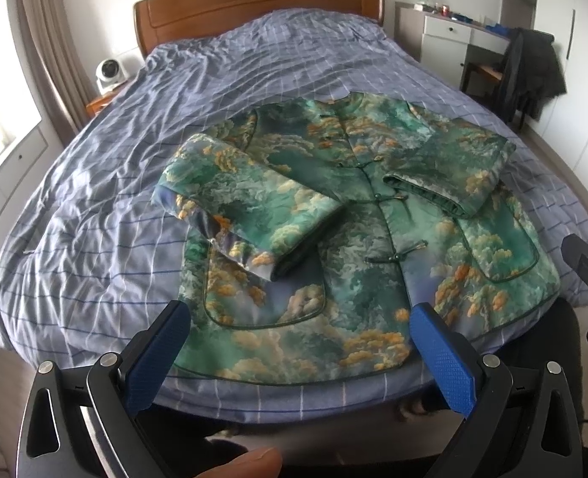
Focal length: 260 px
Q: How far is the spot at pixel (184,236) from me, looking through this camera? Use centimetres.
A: 37.4 centimetres
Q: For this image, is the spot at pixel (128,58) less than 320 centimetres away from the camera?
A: yes
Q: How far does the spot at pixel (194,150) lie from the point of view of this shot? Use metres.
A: 0.412 metres
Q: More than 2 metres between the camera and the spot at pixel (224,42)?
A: no
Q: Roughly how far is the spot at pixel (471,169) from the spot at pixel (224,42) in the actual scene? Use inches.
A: 63.2 inches
